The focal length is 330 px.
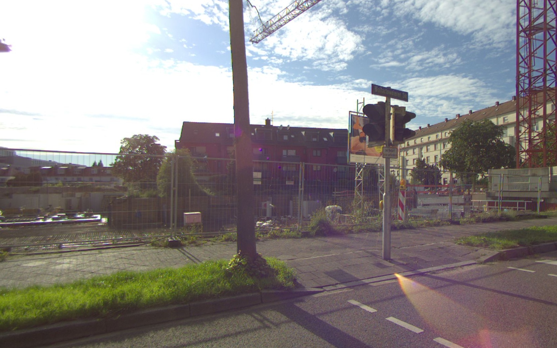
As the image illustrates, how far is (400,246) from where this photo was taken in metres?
7.59

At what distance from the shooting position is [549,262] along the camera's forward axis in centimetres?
654

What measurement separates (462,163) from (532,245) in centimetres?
4256

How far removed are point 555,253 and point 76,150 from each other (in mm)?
10890

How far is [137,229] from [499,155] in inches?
1637

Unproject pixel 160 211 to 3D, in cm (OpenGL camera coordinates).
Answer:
(-1394, -427, -4074)

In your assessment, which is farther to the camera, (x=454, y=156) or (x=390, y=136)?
(x=454, y=156)

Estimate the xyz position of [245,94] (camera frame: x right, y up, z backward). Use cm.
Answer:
(-52, 122, -542)

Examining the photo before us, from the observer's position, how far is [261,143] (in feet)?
207

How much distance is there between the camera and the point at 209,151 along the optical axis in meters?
61.3

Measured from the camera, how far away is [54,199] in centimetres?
6174

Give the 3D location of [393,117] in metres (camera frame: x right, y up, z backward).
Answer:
(2.27, 1.07, -6.48)

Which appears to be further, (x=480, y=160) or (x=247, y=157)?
(x=480, y=160)

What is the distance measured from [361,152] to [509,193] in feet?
55.9

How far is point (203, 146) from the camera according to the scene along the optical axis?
61.2 m

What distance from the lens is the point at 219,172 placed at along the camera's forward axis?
165 feet

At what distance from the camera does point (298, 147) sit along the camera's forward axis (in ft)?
214

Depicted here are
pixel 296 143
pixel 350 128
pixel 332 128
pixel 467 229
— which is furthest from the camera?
pixel 332 128

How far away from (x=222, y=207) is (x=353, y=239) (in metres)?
37.2

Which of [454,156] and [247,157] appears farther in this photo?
[454,156]

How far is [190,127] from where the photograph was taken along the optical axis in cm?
6332

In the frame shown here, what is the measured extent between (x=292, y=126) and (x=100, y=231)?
147 ft

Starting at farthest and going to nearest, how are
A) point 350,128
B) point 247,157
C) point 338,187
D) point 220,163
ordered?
point 220,163, point 338,187, point 350,128, point 247,157
